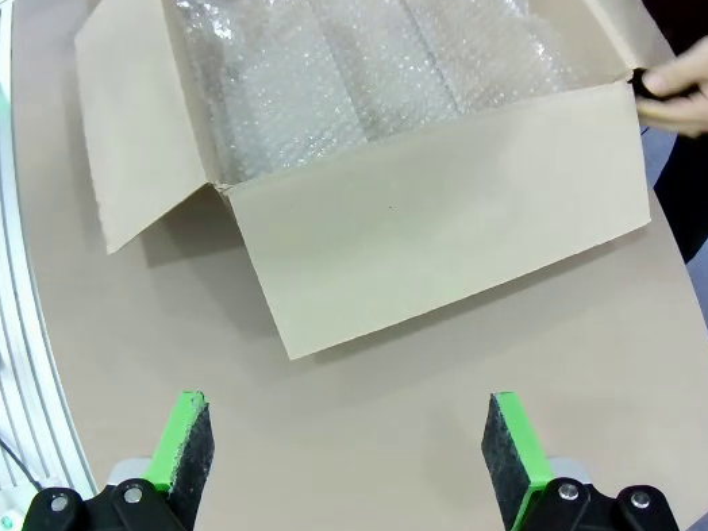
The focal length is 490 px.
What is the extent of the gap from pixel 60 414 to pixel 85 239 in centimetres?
25.8

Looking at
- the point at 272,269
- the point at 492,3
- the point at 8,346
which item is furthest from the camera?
the point at 8,346

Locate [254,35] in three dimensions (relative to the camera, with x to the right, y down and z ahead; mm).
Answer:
(-96, -224, 433)

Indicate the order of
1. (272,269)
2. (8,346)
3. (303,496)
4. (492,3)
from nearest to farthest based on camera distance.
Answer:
(272,269) → (303,496) → (492,3) → (8,346)

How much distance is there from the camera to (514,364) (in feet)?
1.299

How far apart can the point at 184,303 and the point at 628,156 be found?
1.283ft

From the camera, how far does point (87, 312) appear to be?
384 mm

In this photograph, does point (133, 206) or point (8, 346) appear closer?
point (133, 206)

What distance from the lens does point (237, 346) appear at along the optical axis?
15.23 inches

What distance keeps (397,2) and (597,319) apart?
37.1 centimetres

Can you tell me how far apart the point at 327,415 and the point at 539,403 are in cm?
18.3

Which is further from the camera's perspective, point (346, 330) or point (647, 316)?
point (647, 316)

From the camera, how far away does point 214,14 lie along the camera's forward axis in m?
0.427

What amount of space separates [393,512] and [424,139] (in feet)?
0.960

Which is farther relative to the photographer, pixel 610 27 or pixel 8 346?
pixel 8 346

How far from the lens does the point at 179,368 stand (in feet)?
1.246

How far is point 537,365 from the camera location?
15.62 inches

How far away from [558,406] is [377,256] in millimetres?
218

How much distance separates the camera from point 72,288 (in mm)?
388

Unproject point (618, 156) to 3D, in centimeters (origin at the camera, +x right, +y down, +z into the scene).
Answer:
(21.5, -9.1, 35.1)

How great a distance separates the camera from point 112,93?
0.357 meters

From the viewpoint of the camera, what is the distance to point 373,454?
37.4 cm

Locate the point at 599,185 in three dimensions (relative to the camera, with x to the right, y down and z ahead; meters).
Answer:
(0.194, -0.065, 0.349)
